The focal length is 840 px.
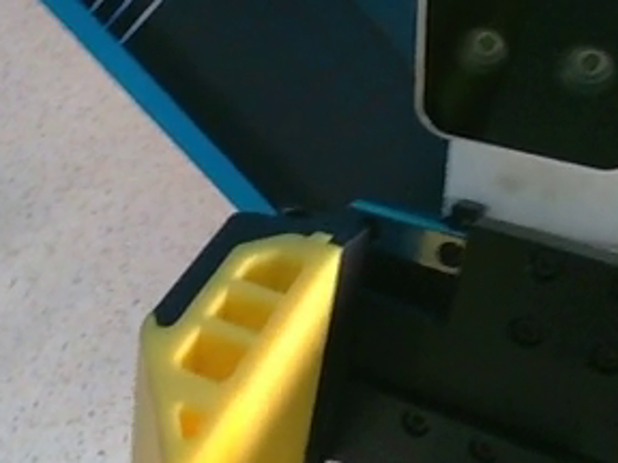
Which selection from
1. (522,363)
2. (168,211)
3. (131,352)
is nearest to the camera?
(522,363)

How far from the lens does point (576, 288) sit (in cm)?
17.0

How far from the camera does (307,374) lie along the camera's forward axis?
16.7 cm

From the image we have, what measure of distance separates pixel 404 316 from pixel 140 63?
58.6 centimetres

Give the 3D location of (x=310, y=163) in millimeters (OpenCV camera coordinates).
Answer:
(-1, -58, 726)

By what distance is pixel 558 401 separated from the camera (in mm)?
178

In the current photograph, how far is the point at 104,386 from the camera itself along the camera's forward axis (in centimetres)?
46.0

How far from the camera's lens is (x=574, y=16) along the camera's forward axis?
0.476 feet

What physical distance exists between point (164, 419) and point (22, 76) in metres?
0.492

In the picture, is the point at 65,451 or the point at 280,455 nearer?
the point at 280,455

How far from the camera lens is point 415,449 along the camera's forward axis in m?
0.191

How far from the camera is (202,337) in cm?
14.8

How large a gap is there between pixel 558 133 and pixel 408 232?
1.65 inches

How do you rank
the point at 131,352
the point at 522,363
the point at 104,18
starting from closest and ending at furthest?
1. the point at 522,363
2. the point at 131,352
3. the point at 104,18

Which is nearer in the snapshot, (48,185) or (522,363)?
(522,363)

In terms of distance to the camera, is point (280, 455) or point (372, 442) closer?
point (280, 455)

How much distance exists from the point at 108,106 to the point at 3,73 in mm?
94

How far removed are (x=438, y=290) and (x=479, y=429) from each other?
0.103ft

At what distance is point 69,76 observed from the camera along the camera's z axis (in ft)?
2.018

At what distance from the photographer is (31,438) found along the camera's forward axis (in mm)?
403

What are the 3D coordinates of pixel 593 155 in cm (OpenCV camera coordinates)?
(5.2, -1.4, 16.0)

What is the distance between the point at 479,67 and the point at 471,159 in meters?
0.031

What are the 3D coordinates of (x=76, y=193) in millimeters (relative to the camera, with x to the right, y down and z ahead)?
(-154, -25, 542)
